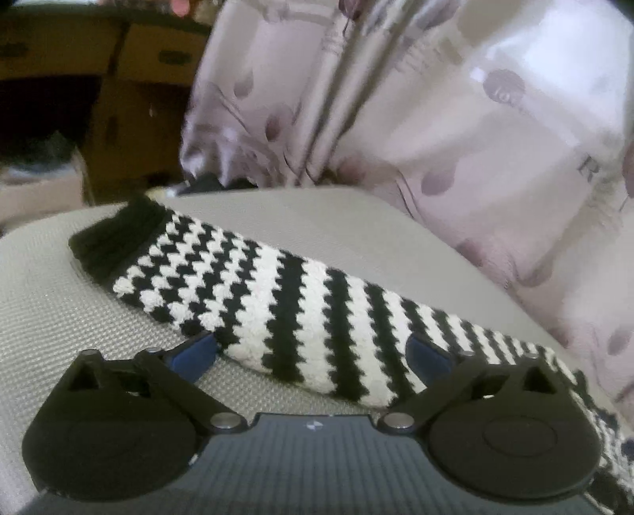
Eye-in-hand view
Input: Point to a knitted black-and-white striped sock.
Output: (277,301)
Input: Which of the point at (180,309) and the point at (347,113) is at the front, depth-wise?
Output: the point at (180,309)
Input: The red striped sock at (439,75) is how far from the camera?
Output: not in view
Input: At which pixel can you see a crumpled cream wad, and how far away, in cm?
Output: not in frame
